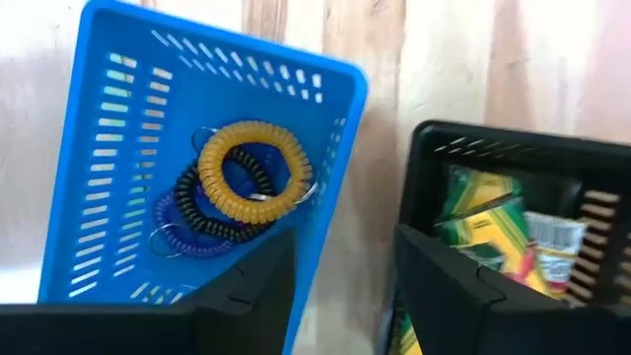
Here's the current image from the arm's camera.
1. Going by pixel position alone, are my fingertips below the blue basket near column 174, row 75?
Yes
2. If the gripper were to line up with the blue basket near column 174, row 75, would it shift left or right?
Left
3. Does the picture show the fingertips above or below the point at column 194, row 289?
Above
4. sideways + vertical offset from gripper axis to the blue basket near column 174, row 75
8.7 centimeters to the left, 5.0 centimeters up
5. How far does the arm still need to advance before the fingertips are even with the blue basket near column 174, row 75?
Roughly 8.1 centimeters
